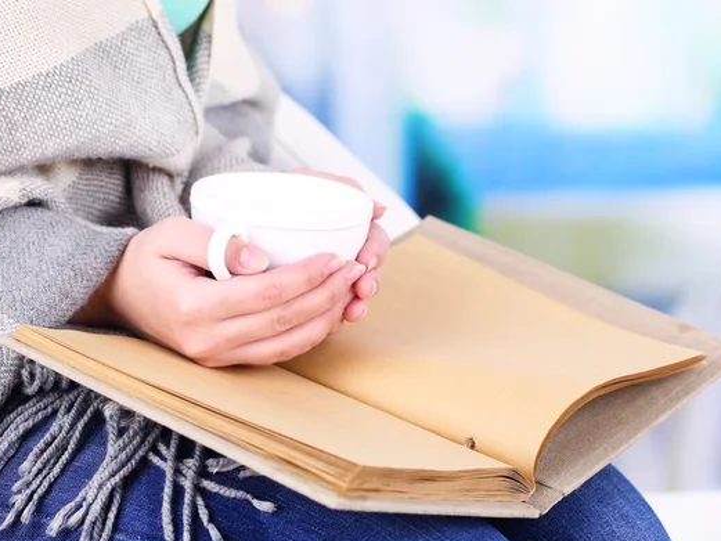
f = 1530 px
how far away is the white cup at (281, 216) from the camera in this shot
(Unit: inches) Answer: 32 in
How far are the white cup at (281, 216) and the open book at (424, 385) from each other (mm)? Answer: 128 mm
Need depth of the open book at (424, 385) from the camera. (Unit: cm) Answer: 86 cm
